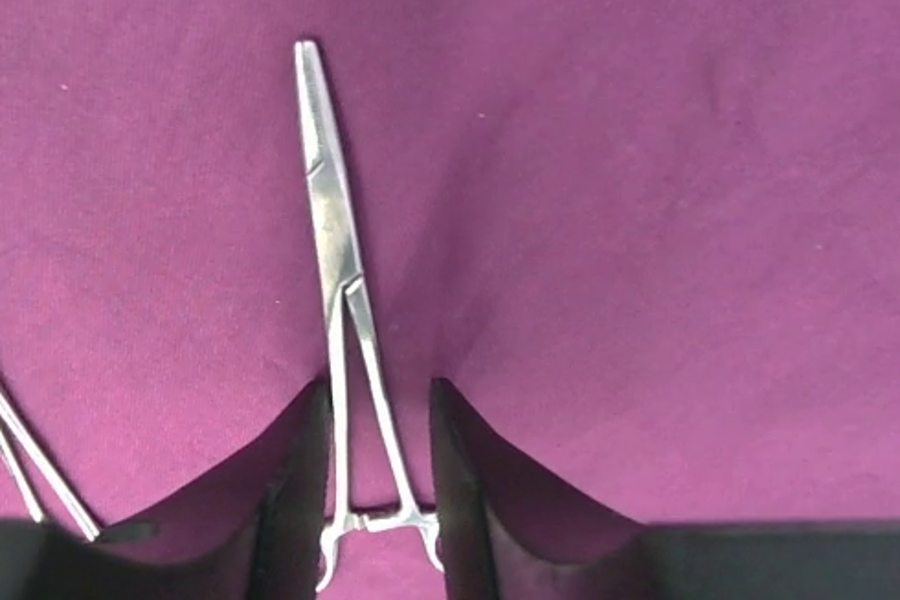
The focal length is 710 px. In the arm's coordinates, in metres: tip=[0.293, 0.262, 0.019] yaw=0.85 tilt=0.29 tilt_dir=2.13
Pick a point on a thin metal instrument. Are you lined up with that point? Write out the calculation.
Thin metal instrument: at (337, 235)
Spot straight below the gripper: (377, 389)
Error right in the picture ~ -0.007 m
Error up in the picture ~ 0.039 m
Picture right, in the arm's axes = (cos(yaw), sin(yaw)) = (cos(0.85), sin(0.85)) = (0.660, 0.751)
Picture up, in the arm's axes = (-sin(yaw), cos(yaw)) = (-0.751, 0.660)
Move = error right * picture right + error up * picture up = -0.007 * (0.660, 0.751) + 0.039 * (-0.751, 0.660) = (-0.034, 0.020) m
New position = tip + move = (0.293, 0.262) + (-0.034, 0.020) = (0.259, 0.282) m
Distance to move = sqrt((-0.034)**2 + 0.020**2) = 0.039 m
Lined up (within 0.02 m)? 0.039 >= 0.02, so no
